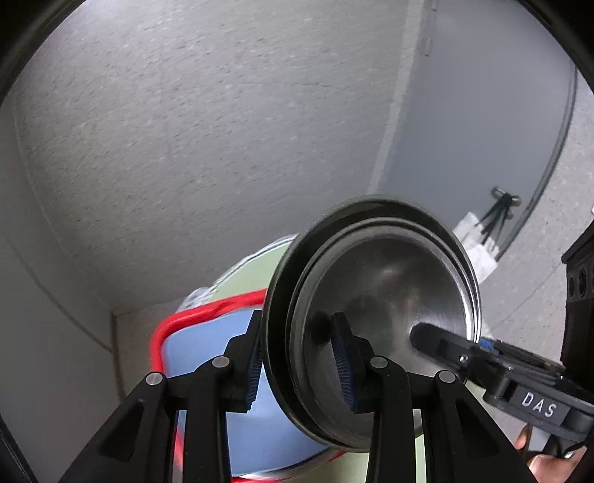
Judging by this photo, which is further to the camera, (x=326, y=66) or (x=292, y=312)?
(x=326, y=66)

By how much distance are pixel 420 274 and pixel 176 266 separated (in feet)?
3.851

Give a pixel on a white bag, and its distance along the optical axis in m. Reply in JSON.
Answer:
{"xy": [479, 245], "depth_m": 0.846}

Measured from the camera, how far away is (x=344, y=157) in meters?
1.059

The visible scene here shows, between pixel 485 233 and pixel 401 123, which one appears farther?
pixel 401 123

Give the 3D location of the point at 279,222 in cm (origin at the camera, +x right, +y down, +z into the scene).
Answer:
(-9.3, -18.1, 120.0)

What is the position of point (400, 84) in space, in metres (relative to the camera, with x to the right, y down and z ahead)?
(0.498, -0.841, 0.827)

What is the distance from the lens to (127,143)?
0.568 metres

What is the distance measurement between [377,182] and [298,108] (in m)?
0.721

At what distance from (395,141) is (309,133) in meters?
0.575

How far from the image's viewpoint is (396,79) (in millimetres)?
801

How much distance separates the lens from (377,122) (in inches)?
38.08

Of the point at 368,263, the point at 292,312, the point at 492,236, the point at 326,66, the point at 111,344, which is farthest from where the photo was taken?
the point at 111,344

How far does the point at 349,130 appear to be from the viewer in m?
0.952

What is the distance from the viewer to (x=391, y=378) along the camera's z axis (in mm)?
65

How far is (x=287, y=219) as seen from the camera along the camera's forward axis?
1.210m

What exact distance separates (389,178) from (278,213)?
2.471ft

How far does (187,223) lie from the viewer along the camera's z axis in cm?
93.7

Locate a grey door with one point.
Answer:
(483, 112)
